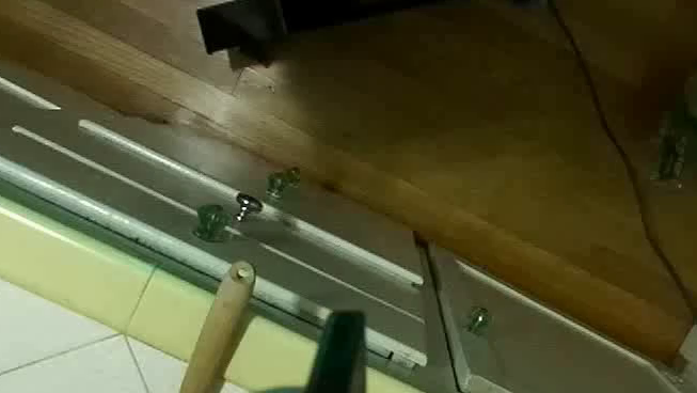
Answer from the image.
Seen from the camera, point x=494, y=40 lies at a depth of 1.5 m.
Checking point x=5, y=137 against point x=635, y=345, the farther from the camera turns out to be point x=635, y=345.
Point x=5, y=137 lies at a distance from point x=691, y=281 of about 1.3 m.
